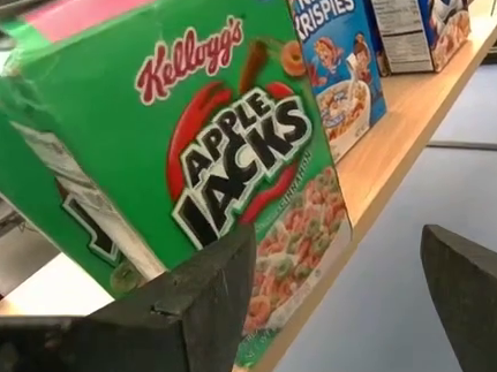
Viewed through the wrist-mounted camera, the green box at pixel x=159, y=107 is displaced vertically from the gripper's boresight by 4 cm up.
The green box at pixel x=159, y=107 lies to the gripper's left.
The green box at pixel x=159, y=107 appears at a camera distance of 10 cm.
